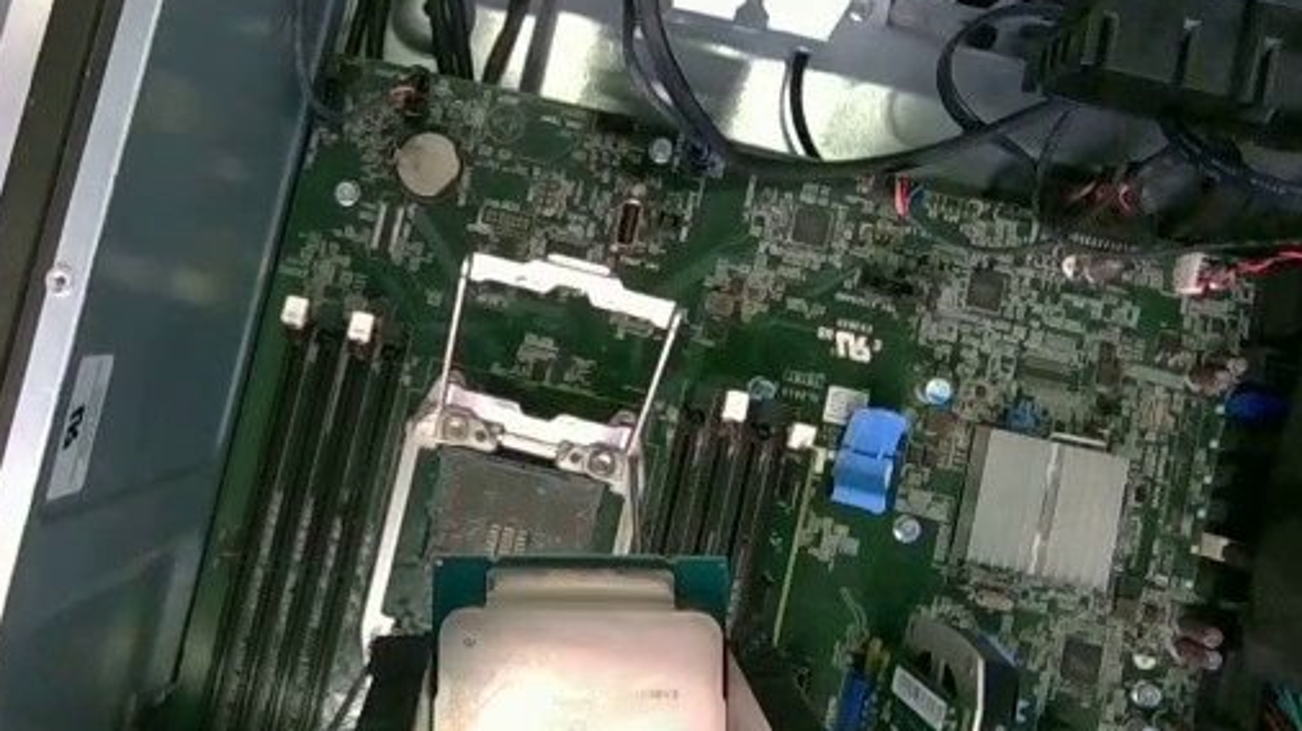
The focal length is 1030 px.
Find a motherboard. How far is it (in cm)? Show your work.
Position in the image: (551, 333)
Opposite edges: (246, 401), (1193, 610)
Span in pixels = √((1193 - 246)² + (610 - 401)²) = 970 px
True span ≈ 30.2 cm
Depth = focal length · true span / span in pixels = 1030 · 30.2 / 970 = 32.1 cm
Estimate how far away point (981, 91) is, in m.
0.342
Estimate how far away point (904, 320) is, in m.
0.321
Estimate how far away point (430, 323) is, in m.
0.323
